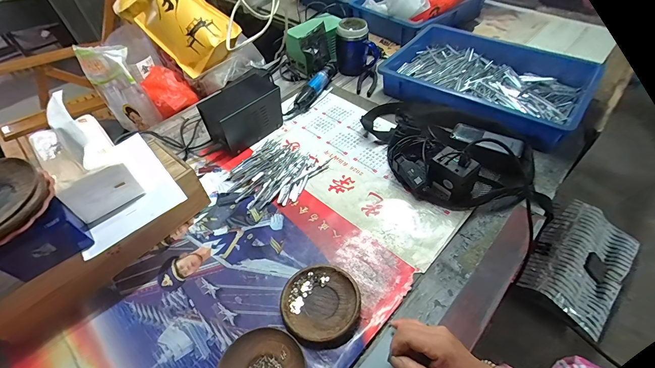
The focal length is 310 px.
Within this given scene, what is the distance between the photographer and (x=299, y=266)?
0.513 m

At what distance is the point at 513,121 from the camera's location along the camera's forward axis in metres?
0.628

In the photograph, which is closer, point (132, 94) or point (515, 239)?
point (515, 239)

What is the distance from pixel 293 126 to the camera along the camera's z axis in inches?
29.21

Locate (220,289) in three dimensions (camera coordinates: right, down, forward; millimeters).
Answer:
(-172, 169, 496)

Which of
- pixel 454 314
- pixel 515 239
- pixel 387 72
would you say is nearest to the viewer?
pixel 454 314

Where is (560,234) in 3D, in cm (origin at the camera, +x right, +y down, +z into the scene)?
(81.8, 17.6, 108.3)

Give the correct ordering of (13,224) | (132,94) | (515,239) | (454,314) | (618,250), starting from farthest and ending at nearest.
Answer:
(618,250) > (132,94) > (515,239) > (454,314) > (13,224)

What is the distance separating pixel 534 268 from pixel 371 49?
2.822 ft

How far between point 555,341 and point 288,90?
111.9cm

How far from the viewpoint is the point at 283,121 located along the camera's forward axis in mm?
748

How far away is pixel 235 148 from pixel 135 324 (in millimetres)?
369

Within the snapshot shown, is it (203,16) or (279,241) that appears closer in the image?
(279,241)

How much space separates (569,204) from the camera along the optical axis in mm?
1177

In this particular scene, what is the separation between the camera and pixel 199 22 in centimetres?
79.6

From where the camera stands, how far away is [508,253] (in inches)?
19.86

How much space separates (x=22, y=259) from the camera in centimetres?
39.3

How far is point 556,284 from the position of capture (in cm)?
96.7

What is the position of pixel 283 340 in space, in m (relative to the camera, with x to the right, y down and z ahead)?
(-0.062, 0.219, 0.432)

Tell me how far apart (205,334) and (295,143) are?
1.358 feet

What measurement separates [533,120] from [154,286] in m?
0.762

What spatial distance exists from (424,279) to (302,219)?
23.4 cm

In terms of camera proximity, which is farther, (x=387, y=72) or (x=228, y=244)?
(x=387, y=72)
